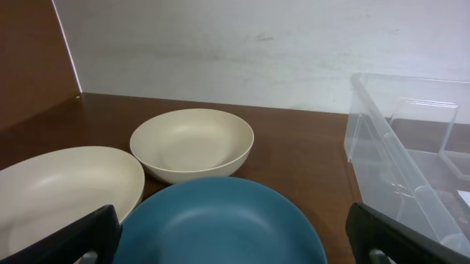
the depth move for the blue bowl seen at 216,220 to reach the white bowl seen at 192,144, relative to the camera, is farther
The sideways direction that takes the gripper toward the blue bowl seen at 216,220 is left.
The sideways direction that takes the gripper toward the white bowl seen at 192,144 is left.
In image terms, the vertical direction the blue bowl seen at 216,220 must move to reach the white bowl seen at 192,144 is up.
